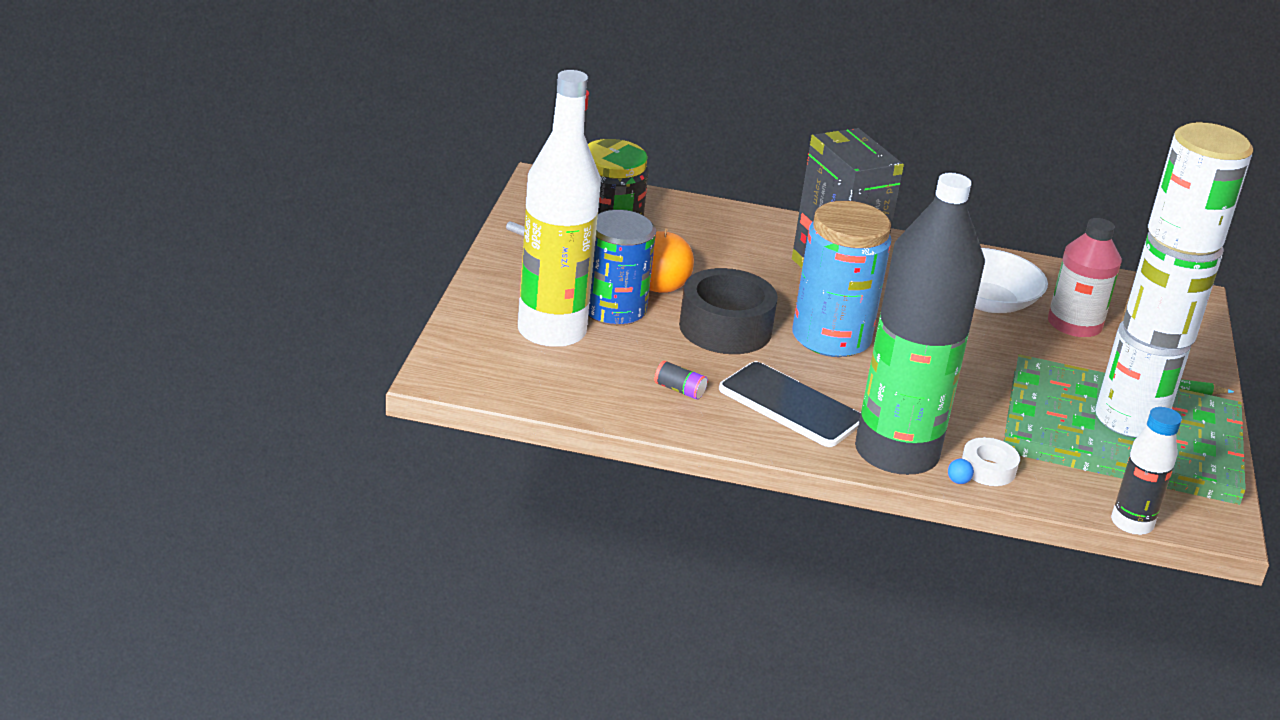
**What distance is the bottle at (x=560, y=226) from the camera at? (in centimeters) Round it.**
It's roughly 187 cm from the lens.

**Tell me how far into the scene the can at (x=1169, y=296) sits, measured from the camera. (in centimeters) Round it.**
Around 178 cm.

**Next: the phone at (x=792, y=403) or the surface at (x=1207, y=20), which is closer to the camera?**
The phone at (x=792, y=403), it seems.

